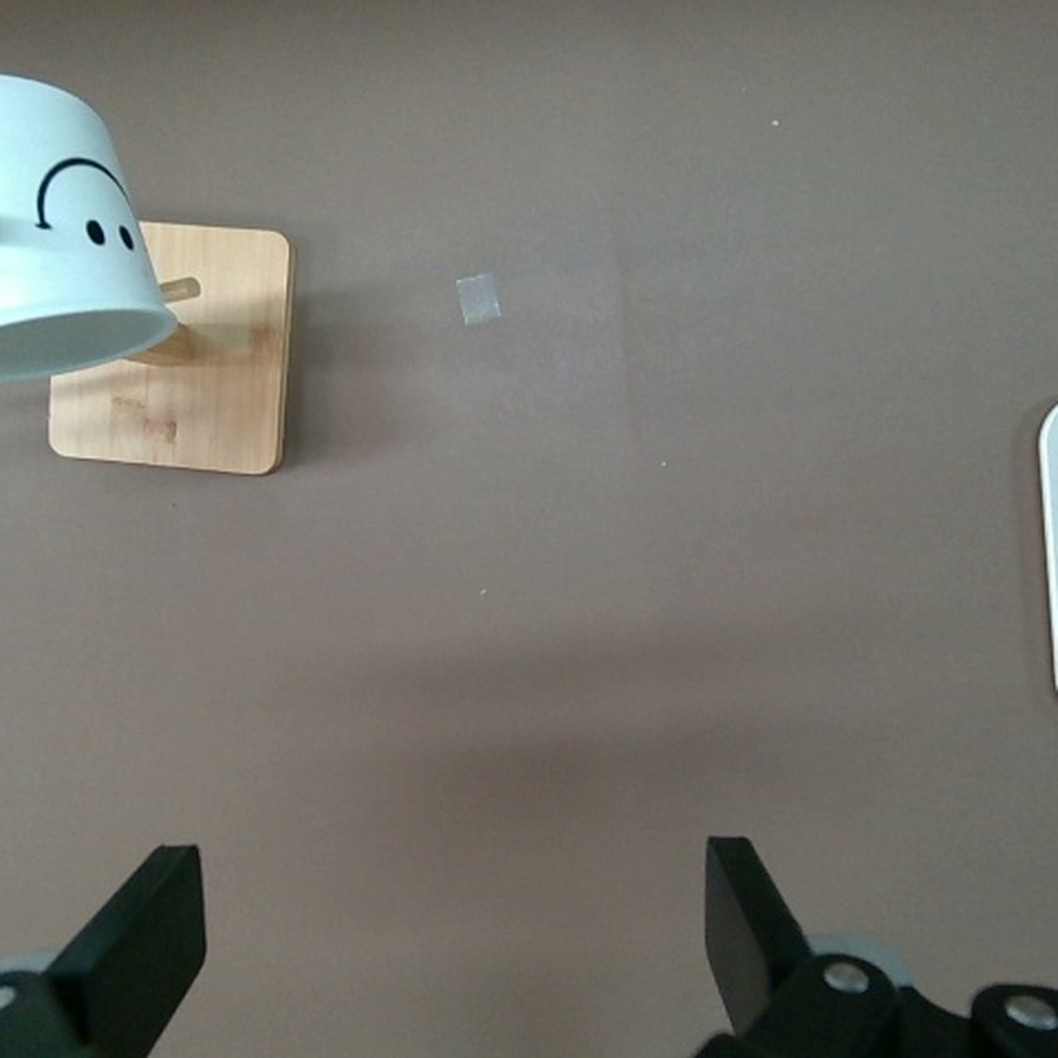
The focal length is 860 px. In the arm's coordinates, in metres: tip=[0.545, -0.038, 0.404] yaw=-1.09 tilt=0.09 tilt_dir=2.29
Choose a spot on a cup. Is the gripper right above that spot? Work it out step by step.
Cup: at (14, 258)
Where the gripper would land: (555, 564)
Error right in the picture ~ -0.163 m
Error up in the picture ~ 0.145 m
Picture right, in the arm's axes = (cos(yaw), sin(yaw)) = (cos(-1.09), sin(-1.09)) = (0.462, -0.887)
Picture up, in the arm's axes = (-sin(yaw), cos(yaw)) = (0.887, 0.462)
Move = error right * picture right + error up * picture up = -0.163 * (0.462, -0.887) + 0.145 * (0.887, 0.462) = (0.053, 0.212) m
New position = tip + move = (0.545, -0.038) + (0.053, 0.212) = (0.598, 0.174) m
Distance to move = sqrt(0.053**2 + 0.212**2) = 0.219 m
Lined up (within 0.02 m)? 0.219 >= 0.02, so no
